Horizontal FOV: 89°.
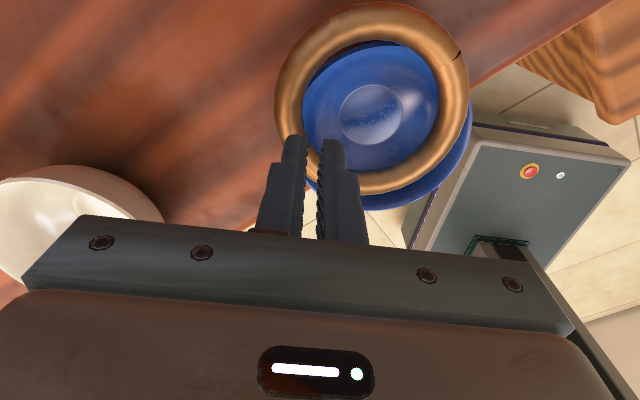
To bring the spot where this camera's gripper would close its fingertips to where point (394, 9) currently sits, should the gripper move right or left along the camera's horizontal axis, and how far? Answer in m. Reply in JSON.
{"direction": "right", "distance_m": 0.037}

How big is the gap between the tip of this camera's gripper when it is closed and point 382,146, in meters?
0.095

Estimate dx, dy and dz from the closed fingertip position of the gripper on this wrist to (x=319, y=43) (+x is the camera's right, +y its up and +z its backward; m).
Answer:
(0.003, 0.050, 0.011)

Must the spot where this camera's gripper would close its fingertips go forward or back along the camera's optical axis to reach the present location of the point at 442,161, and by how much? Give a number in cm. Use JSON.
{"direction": "forward", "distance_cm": 5.3}

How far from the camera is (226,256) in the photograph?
71 millimetres

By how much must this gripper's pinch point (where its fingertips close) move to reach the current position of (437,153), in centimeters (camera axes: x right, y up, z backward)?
(7.0, 0.4, -2.2)

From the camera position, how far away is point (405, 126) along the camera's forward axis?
0.232 meters

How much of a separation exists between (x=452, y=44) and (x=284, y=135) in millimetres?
94

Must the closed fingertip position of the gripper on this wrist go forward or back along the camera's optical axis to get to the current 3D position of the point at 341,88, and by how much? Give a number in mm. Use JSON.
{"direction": "forward", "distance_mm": 52}

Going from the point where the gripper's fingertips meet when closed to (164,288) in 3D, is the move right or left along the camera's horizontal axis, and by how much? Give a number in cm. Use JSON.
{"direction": "left", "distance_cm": 2.6}

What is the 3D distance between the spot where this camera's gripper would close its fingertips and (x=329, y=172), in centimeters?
3.4

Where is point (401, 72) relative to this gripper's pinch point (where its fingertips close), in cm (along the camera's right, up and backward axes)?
(5.5, 5.8, -4.3)

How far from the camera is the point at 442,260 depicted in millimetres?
79

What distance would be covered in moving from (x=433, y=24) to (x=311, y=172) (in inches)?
3.78

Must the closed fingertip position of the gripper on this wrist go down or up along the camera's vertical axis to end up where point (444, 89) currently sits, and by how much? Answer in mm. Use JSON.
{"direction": "up", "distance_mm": 34}

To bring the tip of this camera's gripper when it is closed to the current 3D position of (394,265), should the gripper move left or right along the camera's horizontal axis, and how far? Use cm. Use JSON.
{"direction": "right", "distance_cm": 2.1}

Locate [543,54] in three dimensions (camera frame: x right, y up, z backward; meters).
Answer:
(0.370, 0.241, -0.538)

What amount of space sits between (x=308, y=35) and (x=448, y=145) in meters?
0.095

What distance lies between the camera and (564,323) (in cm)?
6.9

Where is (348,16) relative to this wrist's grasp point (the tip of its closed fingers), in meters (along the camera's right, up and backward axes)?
(0.016, 0.060, 0.016)
